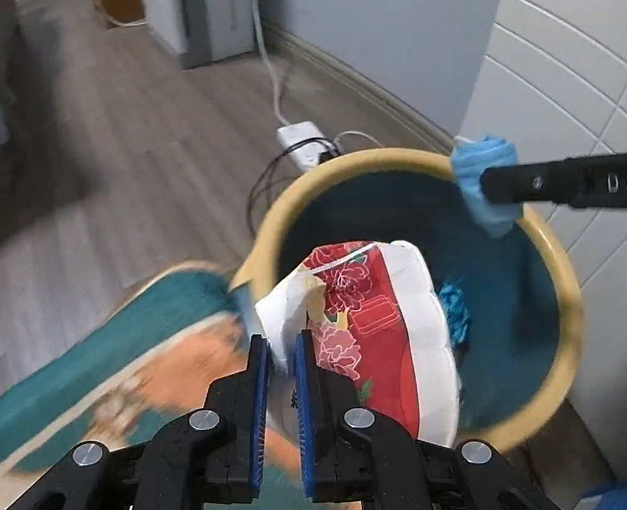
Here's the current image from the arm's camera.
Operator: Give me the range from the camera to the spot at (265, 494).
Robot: Approximately 18.5cm.
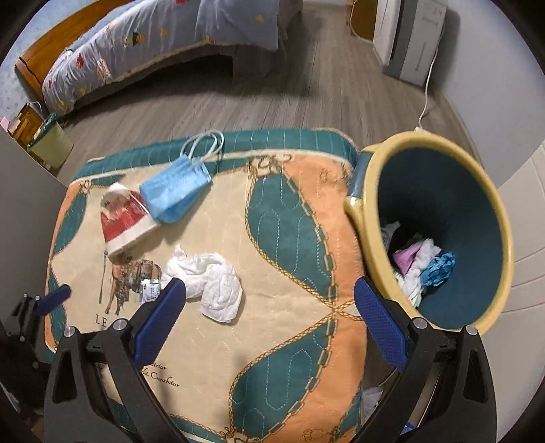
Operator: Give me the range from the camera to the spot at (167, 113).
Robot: Approximately 68.0cm.
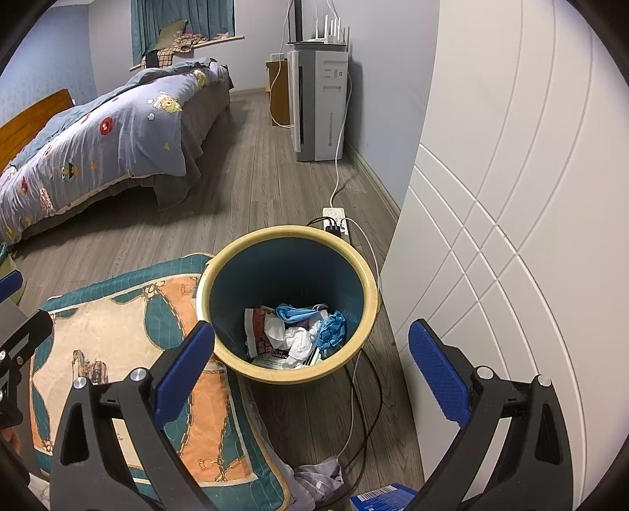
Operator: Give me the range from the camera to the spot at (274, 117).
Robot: Approximately 150.7cm.
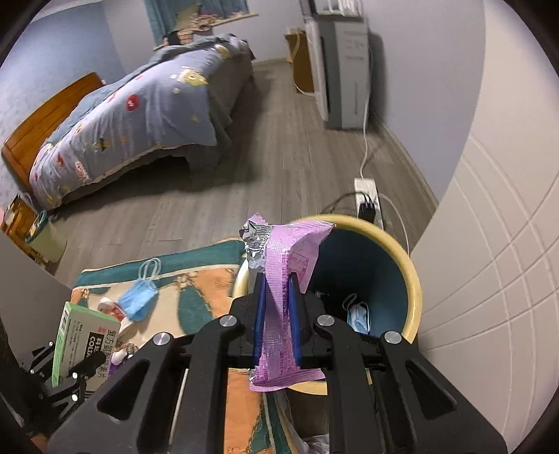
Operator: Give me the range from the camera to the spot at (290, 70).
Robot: Approximately 202.2cm.
